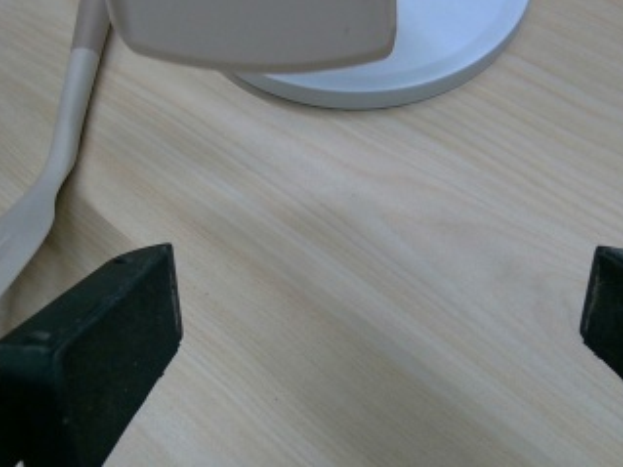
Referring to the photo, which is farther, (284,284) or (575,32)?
(575,32)

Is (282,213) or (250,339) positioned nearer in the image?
(250,339)

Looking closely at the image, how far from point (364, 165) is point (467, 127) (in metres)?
0.058

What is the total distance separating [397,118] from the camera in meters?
0.218

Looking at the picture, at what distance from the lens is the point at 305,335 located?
18.1 centimetres

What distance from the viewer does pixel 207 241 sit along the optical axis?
7.91 inches

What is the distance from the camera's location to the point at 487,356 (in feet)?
0.558

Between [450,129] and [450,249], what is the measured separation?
0.214ft

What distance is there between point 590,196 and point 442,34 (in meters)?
0.114

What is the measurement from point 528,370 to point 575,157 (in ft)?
0.356

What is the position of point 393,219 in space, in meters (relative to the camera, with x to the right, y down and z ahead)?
(0.039, -0.006, 0.197)

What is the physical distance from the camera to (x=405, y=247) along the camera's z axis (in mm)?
191

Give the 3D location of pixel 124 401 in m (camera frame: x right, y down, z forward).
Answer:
(-0.030, 0.027, 0.072)

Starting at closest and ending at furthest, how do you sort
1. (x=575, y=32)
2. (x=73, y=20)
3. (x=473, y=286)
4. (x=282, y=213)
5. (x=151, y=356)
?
(x=151, y=356) → (x=473, y=286) → (x=282, y=213) → (x=575, y=32) → (x=73, y=20)

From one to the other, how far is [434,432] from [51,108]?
250mm

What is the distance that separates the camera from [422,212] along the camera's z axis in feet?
0.646

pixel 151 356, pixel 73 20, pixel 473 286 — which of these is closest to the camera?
pixel 151 356

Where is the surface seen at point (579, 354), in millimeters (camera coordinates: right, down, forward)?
(110, 50, 167)

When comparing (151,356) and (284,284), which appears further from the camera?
(284,284)

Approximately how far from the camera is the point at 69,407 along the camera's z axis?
59 mm

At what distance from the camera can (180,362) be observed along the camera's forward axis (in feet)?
0.595

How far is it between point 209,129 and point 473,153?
0.135 meters

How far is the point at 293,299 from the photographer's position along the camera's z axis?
7.36 inches
